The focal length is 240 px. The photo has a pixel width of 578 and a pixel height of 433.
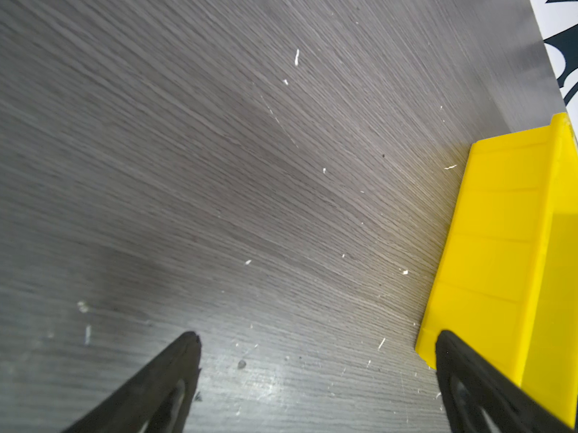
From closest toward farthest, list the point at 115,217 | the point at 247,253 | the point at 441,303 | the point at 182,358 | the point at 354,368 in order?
the point at 182,358 < the point at 115,217 < the point at 247,253 < the point at 354,368 < the point at 441,303

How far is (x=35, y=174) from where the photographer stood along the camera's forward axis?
0.098 meters

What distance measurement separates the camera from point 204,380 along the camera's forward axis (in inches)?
5.04

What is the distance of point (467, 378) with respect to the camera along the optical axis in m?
0.072

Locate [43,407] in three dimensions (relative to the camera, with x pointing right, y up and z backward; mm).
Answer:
(-91, -67, -101)

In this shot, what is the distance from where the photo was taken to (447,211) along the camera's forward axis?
9.33 inches

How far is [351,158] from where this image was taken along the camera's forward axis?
17.3cm

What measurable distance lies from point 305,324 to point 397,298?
0.302ft

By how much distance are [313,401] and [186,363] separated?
10.9cm

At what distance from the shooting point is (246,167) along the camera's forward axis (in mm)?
137

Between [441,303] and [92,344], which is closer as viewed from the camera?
[92,344]

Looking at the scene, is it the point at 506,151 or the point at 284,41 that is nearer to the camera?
the point at 284,41

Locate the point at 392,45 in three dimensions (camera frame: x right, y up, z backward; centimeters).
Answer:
(8.6, 13.3, -19.3)

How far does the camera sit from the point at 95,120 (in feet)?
0.349

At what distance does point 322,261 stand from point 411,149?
127 mm

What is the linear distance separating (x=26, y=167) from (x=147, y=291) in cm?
6.1

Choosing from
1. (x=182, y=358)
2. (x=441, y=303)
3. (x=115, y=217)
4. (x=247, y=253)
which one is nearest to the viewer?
(x=182, y=358)

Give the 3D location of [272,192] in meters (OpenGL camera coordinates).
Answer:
(-0.009, 0.013, -0.145)

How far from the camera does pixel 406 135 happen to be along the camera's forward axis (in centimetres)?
20.3

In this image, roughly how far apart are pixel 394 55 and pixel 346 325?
0.672ft

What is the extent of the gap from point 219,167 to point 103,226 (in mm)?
54

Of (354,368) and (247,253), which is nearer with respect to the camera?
(247,253)

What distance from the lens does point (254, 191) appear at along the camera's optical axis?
0.139 meters
